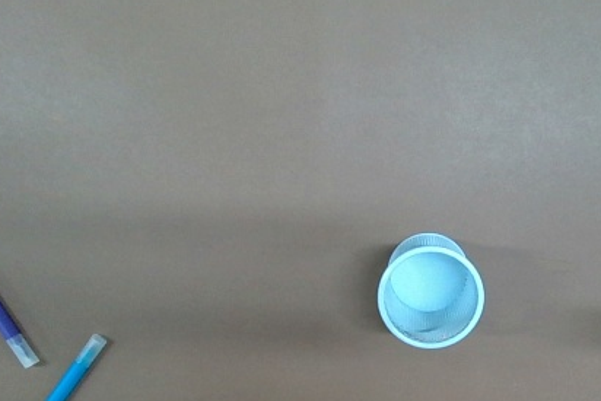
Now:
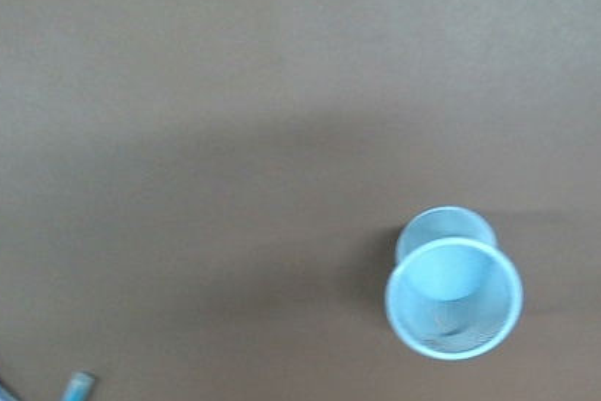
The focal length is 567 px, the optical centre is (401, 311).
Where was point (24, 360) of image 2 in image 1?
[51, 317]
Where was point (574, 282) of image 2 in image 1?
[529, 309]
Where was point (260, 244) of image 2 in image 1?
[276, 243]
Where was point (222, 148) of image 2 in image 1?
[260, 161]
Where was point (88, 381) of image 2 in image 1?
[102, 342]
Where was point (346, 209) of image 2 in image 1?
[352, 224]
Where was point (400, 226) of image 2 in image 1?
[393, 245]
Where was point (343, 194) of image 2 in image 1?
[351, 212]
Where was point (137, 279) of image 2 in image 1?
[168, 258]
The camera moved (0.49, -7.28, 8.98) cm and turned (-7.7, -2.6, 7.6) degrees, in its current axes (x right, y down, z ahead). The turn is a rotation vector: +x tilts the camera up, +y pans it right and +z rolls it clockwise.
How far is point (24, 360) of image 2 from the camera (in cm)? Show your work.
Same point in image 1: (51, 317)
Lens distortion: small
Corrected for the turn = (51, 317) rotated by (7.7, 2.6, -7.6) degrees = (84, 285)
Parallax in y = 285 − 360 = -75 px
Pixels from centre = 285 − 311 = -26 px
Depth = (focal length × move down − pixels from centre × move ahead) ÷ parallax = (567 × (-7.28) − (-26) × 8.98) ÷ (-75) = (-4127.76 − (-233.48)) ÷ (-75) = -3894.28 ÷ (-75) = 51.9 cm
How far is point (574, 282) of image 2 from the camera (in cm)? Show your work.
Same point in image 1: (529, 309)
Lens distortion: small
Corrected for the turn = (529, 309) rotated by (7.7, 2.6, -7.6) degrees = (551, 213)
Parallax in y = 213 − 282 = -69 px
Pixels from centre = 213 − 311 = -98 px
Depth = (focal length × move down − pixels from centre × move ahead) ÷ parallax = (567 × (-7.28) − (-98) × 8.98) ÷ (-69) = (-4127.76 − (-880.04)) ÷ (-69) = -3247.72 ÷ (-69) = 47.1 cm
